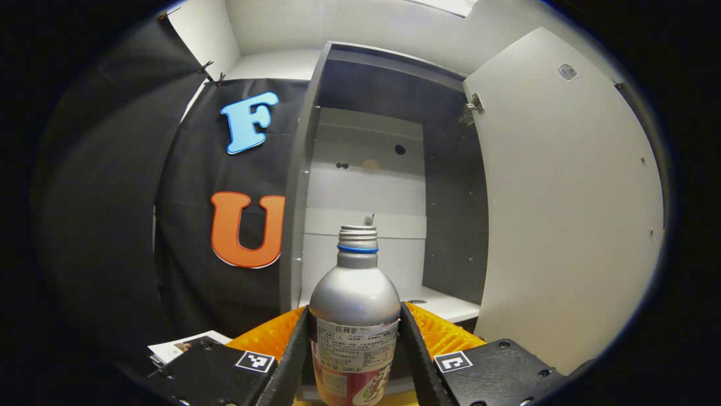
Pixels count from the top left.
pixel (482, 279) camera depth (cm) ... 32.7
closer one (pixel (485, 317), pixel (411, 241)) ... pixel (485, 317)
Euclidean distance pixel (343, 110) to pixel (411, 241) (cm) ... 48.7
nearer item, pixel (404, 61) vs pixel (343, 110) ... pixel (404, 61)
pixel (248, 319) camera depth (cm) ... 55.5
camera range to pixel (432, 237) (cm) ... 53.4
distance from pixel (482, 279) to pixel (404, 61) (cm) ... 56.7
